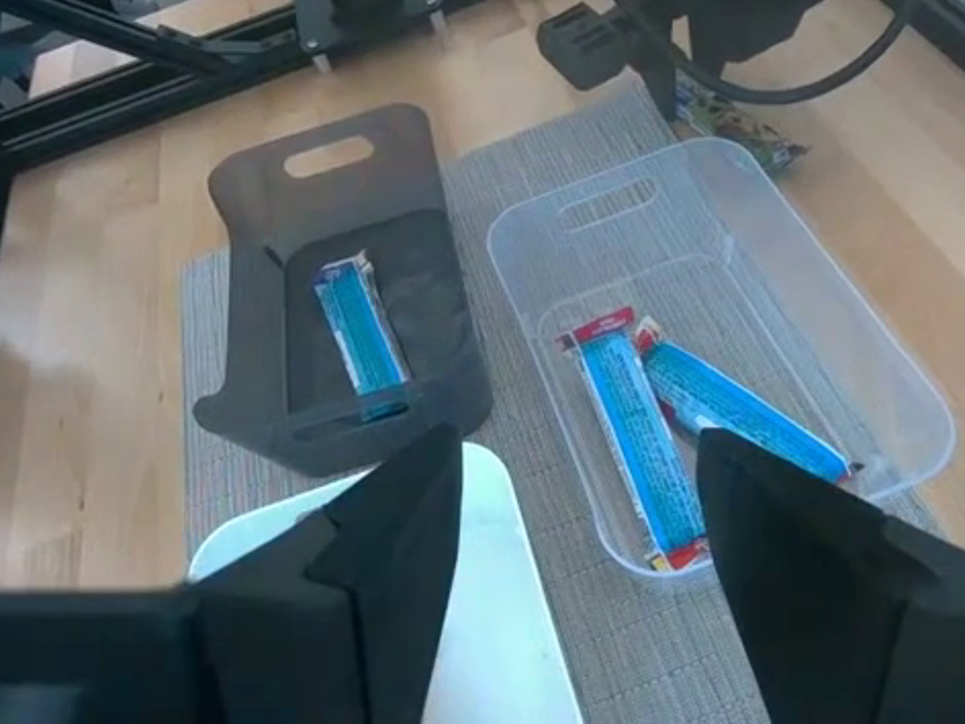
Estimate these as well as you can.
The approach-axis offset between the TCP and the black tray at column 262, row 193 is 34 cm.
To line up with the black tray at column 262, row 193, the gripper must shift left.
